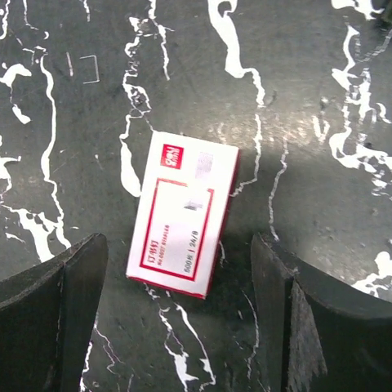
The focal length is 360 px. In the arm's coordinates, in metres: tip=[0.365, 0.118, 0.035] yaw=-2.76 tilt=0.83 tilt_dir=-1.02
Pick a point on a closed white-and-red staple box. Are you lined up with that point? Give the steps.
Closed white-and-red staple box: pixel (183, 214)
Where the gripper would land if lowered vertically: (182, 237)
Error right in the picture ~ 0.001 m
Error up in the picture ~ 0.009 m
Picture right, in the arm's axes = (cos(yaw), sin(yaw)) = (cos(-2.76), sin(-2.76)) = (-0.928, -0.372)
Picture up, in the arm's axes = (-sin(yaw), cos(yaw)) = (0.372, -0.928)
Move = error right * picture right + error up * picture up = 0.001 * (-0.928, -0.372) + 0.009 * (0.372, -0.928) = (0.002, -0.009) m
Goal = tip + move = (0.365, 0.118) + (0.002, -0.009) = (0.367, 0.109) m
Length of the move = sqrt(0.002**2 + (-0.009)**2) = 0.009 m
Lined up (within 0.02 m)? 0.009 < 0.02, so yes
